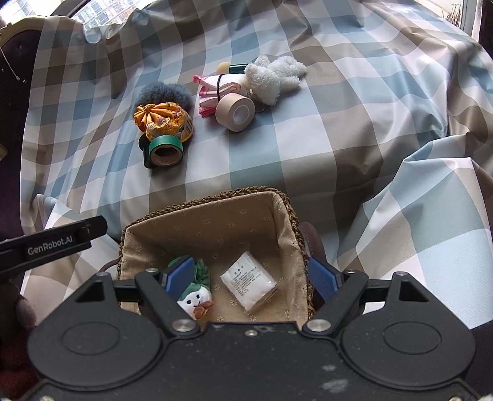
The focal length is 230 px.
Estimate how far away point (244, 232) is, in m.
0.302
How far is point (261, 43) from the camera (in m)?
0.405
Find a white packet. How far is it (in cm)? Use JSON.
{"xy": [248, 284], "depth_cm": 27.1}
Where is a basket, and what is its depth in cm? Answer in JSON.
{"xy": [213, 227], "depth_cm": 29.3}
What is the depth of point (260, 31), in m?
0.416
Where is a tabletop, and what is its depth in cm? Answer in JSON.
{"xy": [308, 148], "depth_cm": 26.1}
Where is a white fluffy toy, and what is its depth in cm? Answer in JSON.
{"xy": [271, 76], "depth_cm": 27.9}
